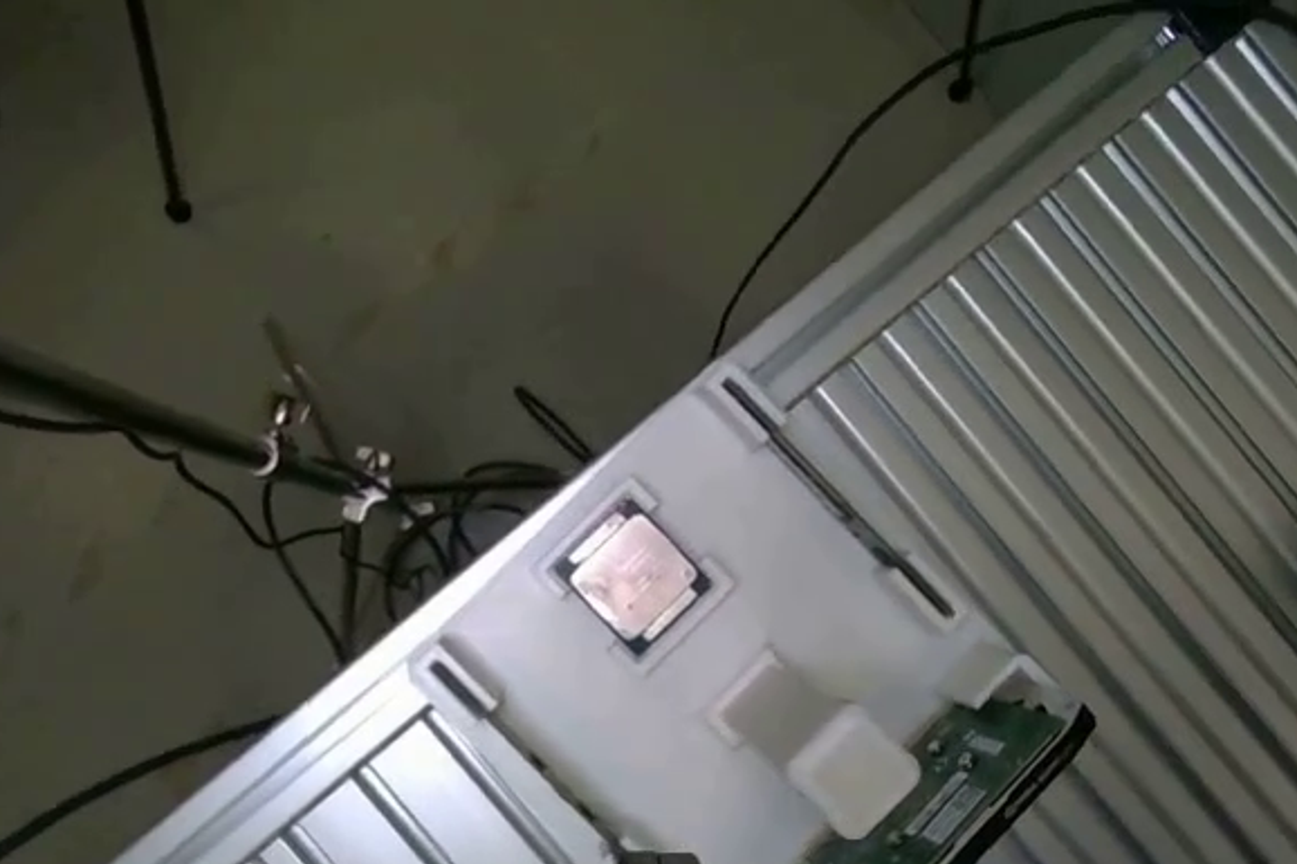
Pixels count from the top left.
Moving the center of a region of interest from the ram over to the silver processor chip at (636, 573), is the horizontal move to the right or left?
left

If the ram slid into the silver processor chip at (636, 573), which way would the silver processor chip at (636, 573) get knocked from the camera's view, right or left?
left

